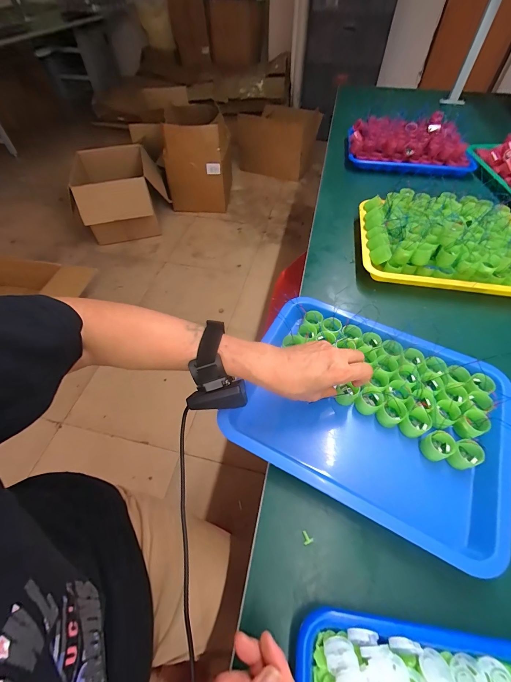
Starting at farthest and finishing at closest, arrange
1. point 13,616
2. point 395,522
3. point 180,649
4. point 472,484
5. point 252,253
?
point 252,253
point 180,649
point 472,484
point 395,522
point 13,616

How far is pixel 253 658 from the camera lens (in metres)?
0.23

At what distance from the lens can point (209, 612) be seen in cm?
38.3

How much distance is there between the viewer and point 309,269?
22.97 inches

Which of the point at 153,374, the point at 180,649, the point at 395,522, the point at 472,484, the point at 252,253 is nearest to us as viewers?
the point at 395,522

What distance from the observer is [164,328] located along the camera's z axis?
12.42 inches

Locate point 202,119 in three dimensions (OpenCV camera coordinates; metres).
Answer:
(-0.336, -1.419, 1.866)

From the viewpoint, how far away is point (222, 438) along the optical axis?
1.08 metres

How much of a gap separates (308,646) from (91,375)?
1172mm

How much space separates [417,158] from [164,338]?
85.6 cm

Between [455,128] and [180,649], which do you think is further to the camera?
[455,128]

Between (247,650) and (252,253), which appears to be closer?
(247,650)

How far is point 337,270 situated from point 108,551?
572mm

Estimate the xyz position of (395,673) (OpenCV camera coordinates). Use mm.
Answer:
(114, 270, 237)

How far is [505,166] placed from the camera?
727 millimetres

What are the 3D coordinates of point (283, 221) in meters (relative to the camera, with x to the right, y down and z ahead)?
(0.179, -0.767, 1.866)

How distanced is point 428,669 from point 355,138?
1000 millimetres

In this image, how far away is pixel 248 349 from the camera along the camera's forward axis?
0.33m

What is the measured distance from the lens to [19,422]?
10.03 inches

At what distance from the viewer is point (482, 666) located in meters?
0.24

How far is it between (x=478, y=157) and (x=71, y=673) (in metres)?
1.16

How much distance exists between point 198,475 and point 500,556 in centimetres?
88.9
